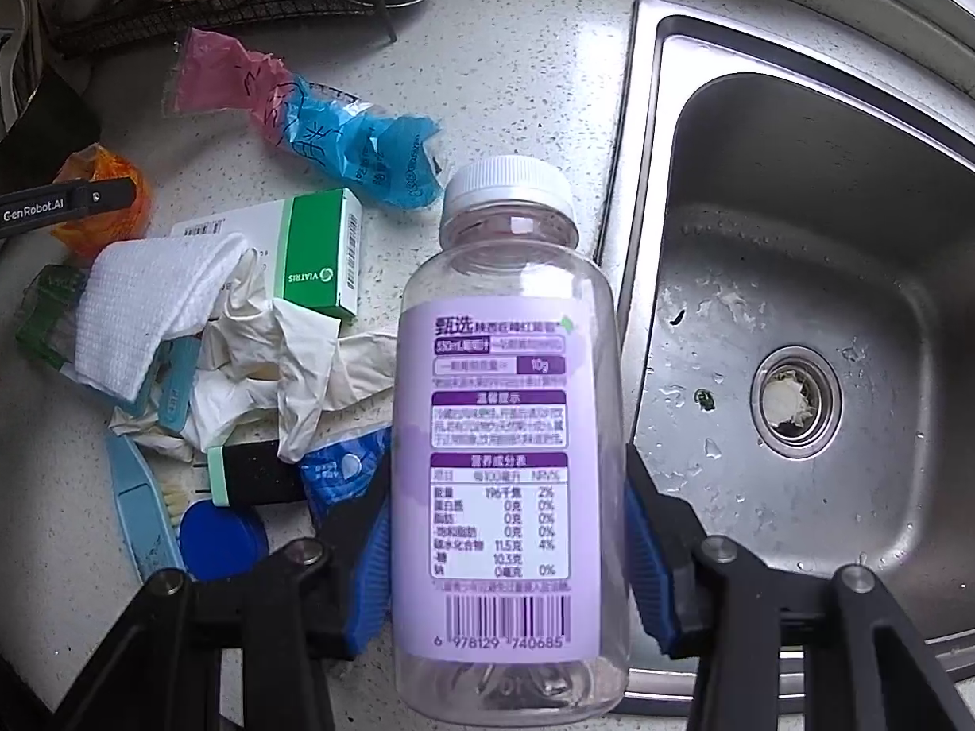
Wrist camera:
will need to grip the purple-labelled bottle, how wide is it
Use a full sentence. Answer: To fit around the purple-labelled bottle, the fingers should spread 45mm.
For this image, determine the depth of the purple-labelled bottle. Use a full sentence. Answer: Looking through the camera, the purple-labelled bottle is about 78mm away.
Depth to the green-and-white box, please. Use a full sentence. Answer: As far as I can tell, the green-and-white box is 198mm from the camera.
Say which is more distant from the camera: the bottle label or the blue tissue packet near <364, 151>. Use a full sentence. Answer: Looking at the bottle label and the blue tissue packet near <364, 151>, the one further back is the blue tissue packet.
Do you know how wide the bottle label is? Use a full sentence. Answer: Measured across, the bottle label comes to 38mm.
